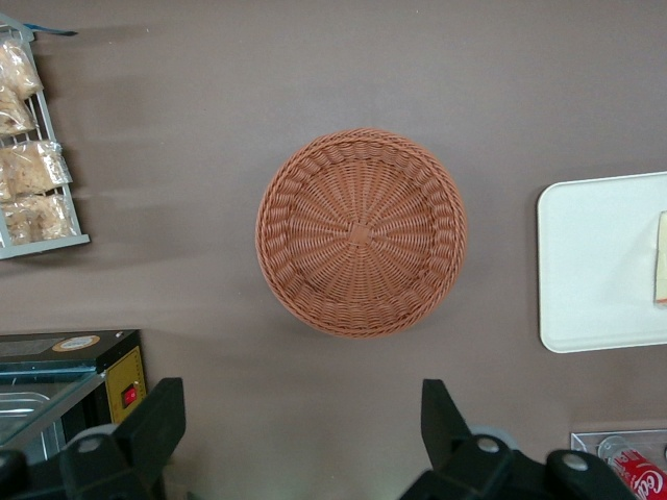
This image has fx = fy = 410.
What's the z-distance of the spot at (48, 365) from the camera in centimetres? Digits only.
53.7
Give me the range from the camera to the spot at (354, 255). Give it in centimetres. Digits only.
61.2
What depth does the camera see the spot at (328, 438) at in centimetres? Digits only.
67.5
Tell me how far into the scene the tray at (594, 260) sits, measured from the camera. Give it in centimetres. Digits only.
61.2
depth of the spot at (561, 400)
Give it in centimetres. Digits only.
65.2
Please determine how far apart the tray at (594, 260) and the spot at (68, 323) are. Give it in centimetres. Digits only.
83.7
